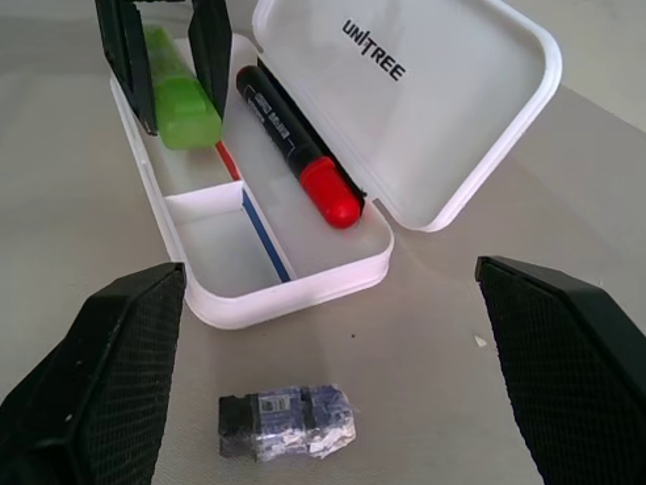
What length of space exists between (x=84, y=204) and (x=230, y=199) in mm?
68

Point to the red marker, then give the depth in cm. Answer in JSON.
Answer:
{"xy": [288, 143], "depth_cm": 25.2}

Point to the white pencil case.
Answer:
(273, 281)

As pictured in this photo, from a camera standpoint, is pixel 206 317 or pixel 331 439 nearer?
pixel 331 439

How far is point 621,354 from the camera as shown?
0.218ft

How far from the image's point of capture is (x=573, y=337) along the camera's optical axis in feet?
0.237

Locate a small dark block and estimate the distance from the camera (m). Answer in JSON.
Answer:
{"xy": [280, 422], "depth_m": 0.160}

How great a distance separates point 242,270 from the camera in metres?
0.217

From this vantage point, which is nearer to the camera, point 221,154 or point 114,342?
point 114,342

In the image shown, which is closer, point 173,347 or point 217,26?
point 173,347

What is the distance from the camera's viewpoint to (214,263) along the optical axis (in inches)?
8.56

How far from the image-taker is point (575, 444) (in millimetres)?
71

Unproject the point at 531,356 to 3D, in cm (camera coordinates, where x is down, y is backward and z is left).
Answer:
(1.8, -8.4, -3.3)

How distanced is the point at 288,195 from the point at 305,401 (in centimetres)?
11.1

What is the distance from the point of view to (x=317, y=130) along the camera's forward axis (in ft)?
0.844

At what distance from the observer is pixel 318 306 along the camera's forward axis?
0.692ft

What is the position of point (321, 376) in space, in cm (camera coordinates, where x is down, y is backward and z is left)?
(4.9, -19.0, 0.1)

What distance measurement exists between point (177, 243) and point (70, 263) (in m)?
0.049

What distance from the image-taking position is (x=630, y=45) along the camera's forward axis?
15.80 inches

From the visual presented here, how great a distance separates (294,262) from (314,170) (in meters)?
0.046
